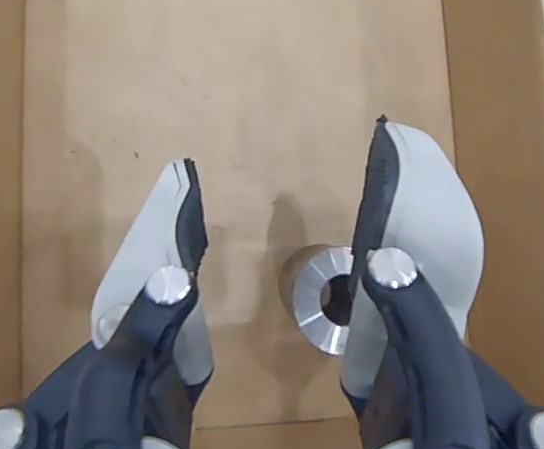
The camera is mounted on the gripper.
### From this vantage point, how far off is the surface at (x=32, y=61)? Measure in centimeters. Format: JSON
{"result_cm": 21.4}

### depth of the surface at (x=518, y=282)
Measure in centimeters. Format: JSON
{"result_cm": 19.1}

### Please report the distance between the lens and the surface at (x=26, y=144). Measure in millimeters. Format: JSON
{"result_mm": 215}

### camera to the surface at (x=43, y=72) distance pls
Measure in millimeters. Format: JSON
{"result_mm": 215}

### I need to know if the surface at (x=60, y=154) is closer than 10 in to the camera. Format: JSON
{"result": true}

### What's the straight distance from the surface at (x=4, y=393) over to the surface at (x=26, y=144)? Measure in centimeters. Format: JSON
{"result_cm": 10.3}

